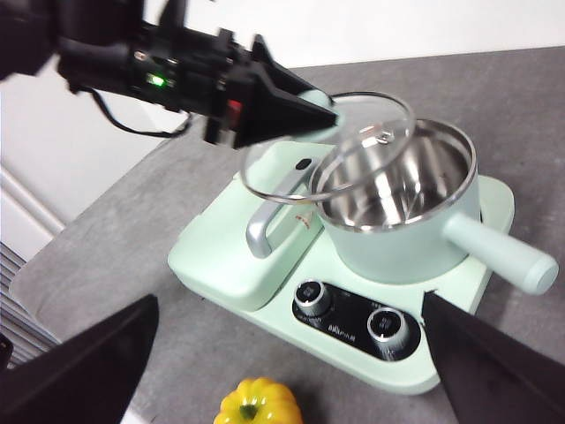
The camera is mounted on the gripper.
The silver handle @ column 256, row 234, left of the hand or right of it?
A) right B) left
B
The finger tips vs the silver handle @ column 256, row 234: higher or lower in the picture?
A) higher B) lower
B
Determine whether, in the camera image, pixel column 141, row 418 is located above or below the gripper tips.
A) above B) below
B
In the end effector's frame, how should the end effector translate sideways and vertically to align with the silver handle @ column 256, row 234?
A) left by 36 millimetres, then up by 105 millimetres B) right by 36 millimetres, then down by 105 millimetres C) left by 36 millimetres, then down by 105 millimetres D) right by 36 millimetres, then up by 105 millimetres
C
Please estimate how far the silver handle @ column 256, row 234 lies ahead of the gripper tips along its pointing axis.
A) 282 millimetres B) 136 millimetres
A
